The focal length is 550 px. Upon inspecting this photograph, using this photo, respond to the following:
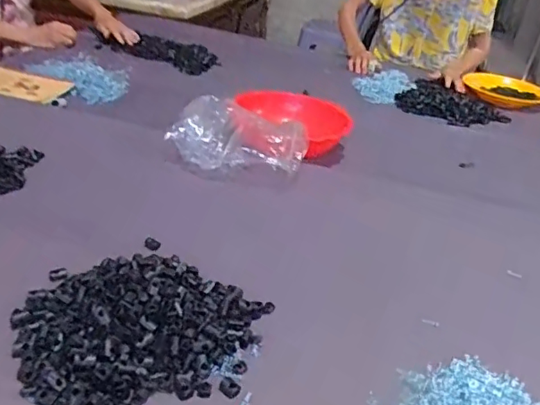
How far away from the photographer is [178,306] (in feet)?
2.020

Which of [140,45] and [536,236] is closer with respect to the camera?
[536,236]

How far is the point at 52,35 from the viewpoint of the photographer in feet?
5.000

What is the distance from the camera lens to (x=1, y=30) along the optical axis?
5.539ft

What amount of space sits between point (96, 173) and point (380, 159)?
1.892ft

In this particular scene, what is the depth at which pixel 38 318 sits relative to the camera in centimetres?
60.1

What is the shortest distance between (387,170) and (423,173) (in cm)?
8.3

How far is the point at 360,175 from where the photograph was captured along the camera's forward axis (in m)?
1.082

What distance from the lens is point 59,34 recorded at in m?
1.565

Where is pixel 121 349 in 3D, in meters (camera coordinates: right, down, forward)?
(-0.151, 0.149, 0.558)

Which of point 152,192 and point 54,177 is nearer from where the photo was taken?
point 54,177

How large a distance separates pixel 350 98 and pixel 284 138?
1.819 feet

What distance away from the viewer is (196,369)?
567 millimetres

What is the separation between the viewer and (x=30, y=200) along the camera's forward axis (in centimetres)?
87.3

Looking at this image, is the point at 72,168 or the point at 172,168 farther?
the point at 172,168

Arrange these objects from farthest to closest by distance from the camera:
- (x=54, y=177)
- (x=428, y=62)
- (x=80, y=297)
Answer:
1. (x=428, y=62)
2. (x=54, y=177)
3. (x=80, y=297)

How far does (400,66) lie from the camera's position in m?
1.857

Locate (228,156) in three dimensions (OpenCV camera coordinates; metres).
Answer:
(-0.075, -0.083, 0.989)

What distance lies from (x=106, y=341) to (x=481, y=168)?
35.94 inches

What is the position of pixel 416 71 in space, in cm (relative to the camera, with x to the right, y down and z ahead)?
(49.7, -44.6, 186.6)

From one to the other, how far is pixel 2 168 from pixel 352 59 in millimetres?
1225

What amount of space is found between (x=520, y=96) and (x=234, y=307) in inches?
56.30

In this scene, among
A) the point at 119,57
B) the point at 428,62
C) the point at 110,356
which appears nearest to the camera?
the point at 110,356
